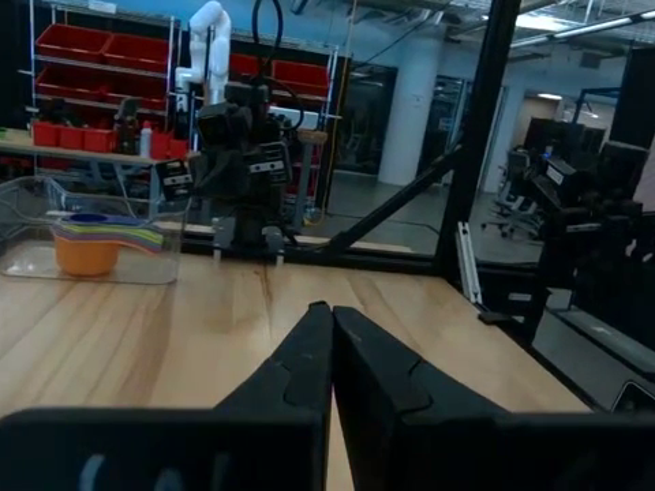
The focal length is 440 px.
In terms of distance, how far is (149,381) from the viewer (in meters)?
0.396

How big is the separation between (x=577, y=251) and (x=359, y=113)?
14.379ft

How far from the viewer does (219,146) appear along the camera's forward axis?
0.585 m

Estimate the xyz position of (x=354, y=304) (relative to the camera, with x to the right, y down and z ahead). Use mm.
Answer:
(38, 87, 650)

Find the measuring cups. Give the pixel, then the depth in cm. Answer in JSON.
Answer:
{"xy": [103, 244], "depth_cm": 57.7}

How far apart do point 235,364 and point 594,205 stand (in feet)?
2.351

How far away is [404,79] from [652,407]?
5055mm

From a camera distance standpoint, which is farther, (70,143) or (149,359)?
(70,143)

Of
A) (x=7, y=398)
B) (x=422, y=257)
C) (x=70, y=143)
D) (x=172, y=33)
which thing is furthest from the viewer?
(x=172, y=33)

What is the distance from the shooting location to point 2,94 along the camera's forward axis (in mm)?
3448

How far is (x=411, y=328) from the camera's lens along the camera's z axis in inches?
23.84

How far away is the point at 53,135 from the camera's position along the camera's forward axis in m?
2.527

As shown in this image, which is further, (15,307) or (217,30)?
(217,30)

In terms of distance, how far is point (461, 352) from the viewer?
565mm

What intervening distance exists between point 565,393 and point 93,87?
13.057 feet

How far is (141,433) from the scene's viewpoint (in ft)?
0.108

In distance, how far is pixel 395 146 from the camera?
5148 millimetres

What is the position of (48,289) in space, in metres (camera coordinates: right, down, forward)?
(-0.351, 0.056, 0.530)

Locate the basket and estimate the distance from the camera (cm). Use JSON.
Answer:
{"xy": [82, 228], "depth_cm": 56.2}
